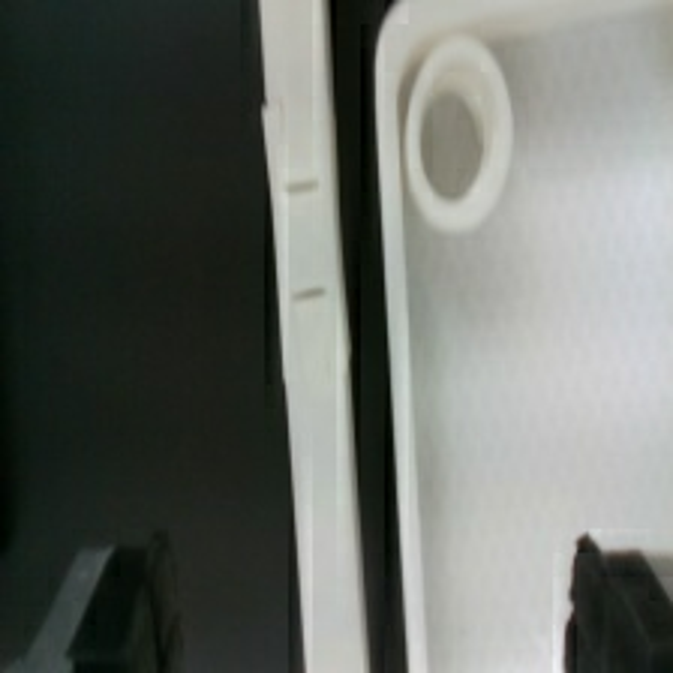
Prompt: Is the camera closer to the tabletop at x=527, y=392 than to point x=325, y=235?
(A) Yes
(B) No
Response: B

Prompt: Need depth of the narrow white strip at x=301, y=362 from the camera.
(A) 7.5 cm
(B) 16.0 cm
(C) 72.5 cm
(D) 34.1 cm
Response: B

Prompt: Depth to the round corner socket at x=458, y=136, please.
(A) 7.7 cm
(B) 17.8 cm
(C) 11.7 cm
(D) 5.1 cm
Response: B

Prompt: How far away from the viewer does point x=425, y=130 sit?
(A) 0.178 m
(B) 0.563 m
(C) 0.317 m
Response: A

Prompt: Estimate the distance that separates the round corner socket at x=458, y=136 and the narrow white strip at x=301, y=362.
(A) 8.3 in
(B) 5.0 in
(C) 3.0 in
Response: C

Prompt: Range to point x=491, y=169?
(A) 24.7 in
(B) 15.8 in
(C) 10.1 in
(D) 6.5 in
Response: D

